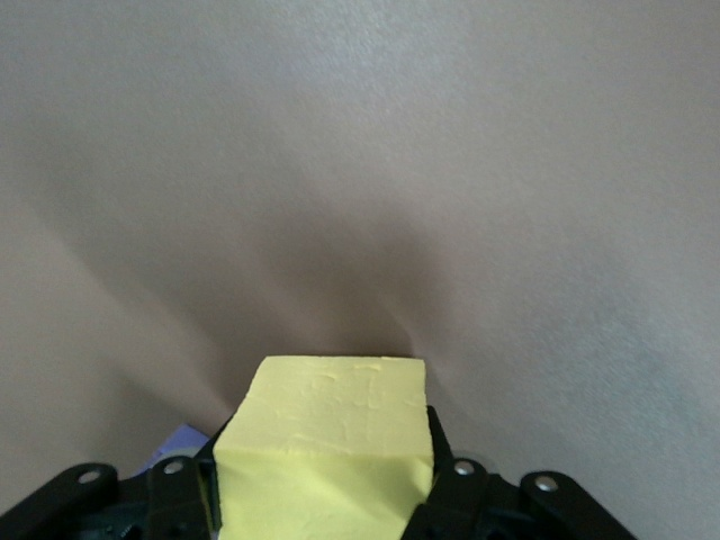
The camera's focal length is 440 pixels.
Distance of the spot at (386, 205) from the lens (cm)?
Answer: 16.3 cm.
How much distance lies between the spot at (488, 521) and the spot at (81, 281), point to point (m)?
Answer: 0.187 m.
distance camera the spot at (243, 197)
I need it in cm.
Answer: 17.1 cm.
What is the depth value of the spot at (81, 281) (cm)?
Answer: 19.1 cm.
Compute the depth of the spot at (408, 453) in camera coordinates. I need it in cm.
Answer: 11.6 cm.
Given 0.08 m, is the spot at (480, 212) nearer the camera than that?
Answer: Nope.
